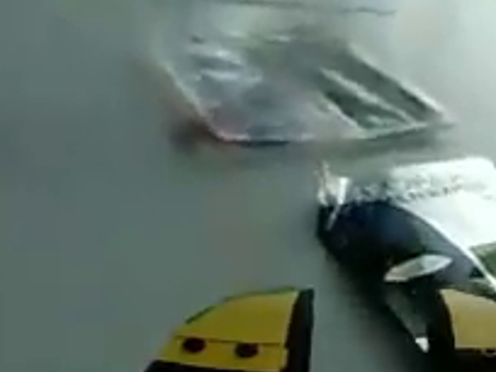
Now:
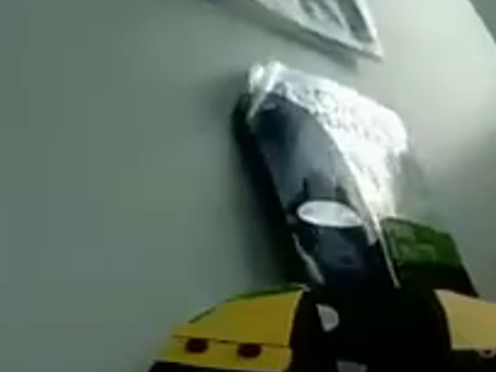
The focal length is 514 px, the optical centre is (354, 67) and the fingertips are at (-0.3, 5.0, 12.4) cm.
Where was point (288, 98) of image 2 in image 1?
[358, 200]
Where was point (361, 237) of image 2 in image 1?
[454, 271]
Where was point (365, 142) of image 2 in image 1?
[446, 196]
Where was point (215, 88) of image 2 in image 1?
[301, 220]
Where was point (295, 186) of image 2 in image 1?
[381, 262]
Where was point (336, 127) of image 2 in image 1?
[410, 200]
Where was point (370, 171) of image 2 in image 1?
[455, 216]
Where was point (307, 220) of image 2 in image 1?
[395, 281]
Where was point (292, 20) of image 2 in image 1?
[352, 138]
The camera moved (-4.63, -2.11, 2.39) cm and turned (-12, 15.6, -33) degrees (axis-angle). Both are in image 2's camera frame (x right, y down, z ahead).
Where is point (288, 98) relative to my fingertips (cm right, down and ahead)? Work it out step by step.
Same point in image 1: (358, 200)
Lens distortion: small
With the camera's turn undone = (358, 200) rotated by (12, -15.6, 33) degrees = (179, 39)
Shift in x = 179 - 288 = -109 px
Pixels from centre = 179 - 354 = -175 px
Depth = (focal length · move right - pixels from centre · move ahead) / shift = (514 · (-4.63) - (-175) · 2.39) / (-109) = (-2379.82 - (-418.25)) / (-109) = -1961.57 / (-109) = 18.0 cm
Right of the camera = (x - centre x) · depth / focal length = (288 - 354) · 18.0 / 514 = -2.3 cm
Down from the camera = (y - centre y) · depth / focal length = (98 - 67) · 18.0 / 514 = 1.1 cm
From the fingertips = (right, down, depth) - fingertips = (-2.3, 1.1, 18.0) - (-0.3, 5.0, 12.4) = (-2.0, -3.9, 5.6) cm
Would the fingertips close on that exact spot? no
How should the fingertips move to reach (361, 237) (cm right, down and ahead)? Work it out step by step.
Same point in image 1: (454, 271)
Lens distortion: noticeable, but triangulation still works here
With the camera's turn undone = (454, 271) rotated by (12, -15.6, 33) degrees = (227, 142)
Shift in x = 227 - 361 = -134 px
Pixels from centre = 227 - 354 = -127 px
Depth = (focal length · move right - pixels from centre · move ahead) / shift = (514 · (-4.63) - (-127) · 2.39) / (-134) = (-2379.82 - (-303.53)) / (-134) = -2076.29 / (-134) = 15.5 cm
Right of the camera ≈ 0.2 cm
Down from the camera ≈ 5.3 cm
From the fingertips = (right, down, depth) - fingertips = (0.2, 5.3, 15.5) - (-0.3, 5.0, 12.4) = (0.5, 0.3, 3.1) cm
Would the fingertips close on that exact spot? no
